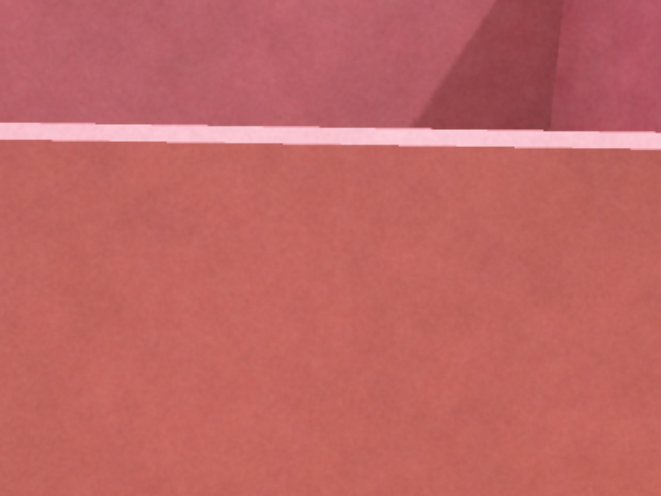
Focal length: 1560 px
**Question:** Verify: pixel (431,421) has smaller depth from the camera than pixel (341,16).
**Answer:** yes

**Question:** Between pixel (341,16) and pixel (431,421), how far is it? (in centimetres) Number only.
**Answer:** 29.0

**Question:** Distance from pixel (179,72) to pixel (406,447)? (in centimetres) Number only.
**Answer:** 29.8

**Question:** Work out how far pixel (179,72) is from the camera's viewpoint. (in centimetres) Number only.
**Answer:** 67.4

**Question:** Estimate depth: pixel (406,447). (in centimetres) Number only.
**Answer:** 42.0

